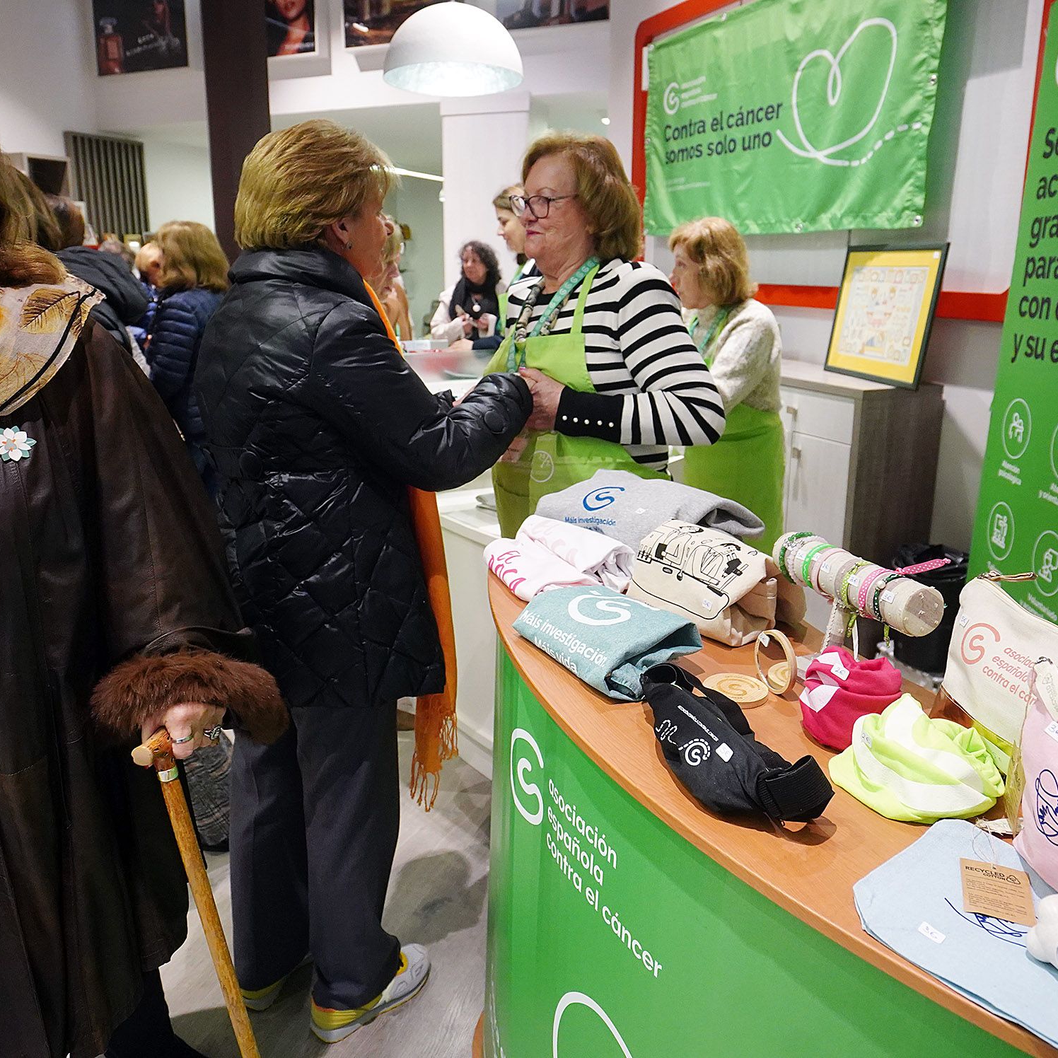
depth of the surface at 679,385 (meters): 1.631
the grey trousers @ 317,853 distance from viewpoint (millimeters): 1591
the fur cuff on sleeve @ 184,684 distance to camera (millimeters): 1189
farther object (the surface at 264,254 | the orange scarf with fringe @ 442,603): orange scarf with fringe @ 442,603
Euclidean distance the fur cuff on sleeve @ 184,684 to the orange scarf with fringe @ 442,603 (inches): 19.3
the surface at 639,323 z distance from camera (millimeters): 1636
